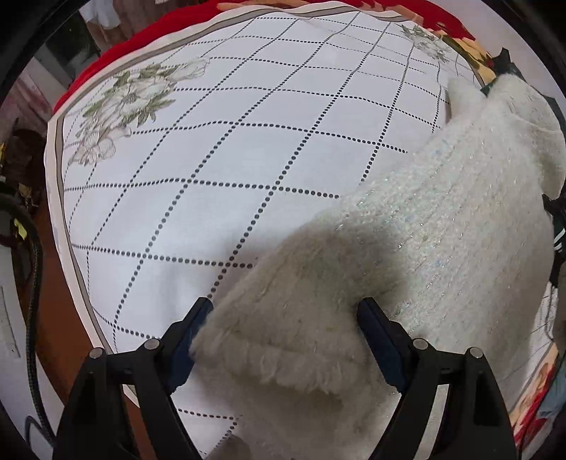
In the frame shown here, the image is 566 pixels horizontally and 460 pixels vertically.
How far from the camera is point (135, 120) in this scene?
0.146 metres

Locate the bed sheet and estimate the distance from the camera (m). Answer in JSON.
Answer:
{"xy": [212, 159], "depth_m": 0.144}

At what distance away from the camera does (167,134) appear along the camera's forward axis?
0.145 m

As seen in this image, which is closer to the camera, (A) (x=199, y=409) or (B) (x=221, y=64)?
(A) (x=199, y=409)

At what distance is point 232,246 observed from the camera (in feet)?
0.442

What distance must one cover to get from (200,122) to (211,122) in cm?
1.1

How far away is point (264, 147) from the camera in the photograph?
149mm

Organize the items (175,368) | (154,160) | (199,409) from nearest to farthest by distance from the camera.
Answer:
(175,368) < (199,409) < (154,160)

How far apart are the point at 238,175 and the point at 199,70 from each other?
0.142 m

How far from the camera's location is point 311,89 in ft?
0.540

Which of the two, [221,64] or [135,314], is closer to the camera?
[135,314]

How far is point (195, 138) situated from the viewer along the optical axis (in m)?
0.146

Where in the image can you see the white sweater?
(442, 219)

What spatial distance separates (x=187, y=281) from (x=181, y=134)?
0.116m

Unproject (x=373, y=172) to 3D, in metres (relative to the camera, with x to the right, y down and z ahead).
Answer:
(0.068, -0.050, 0.150)

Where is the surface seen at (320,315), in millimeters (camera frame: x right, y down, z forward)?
(19, 41, 108)

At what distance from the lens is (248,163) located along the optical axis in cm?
14.5

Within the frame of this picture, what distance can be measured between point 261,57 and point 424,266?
244 millimetres

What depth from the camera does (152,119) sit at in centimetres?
14.7
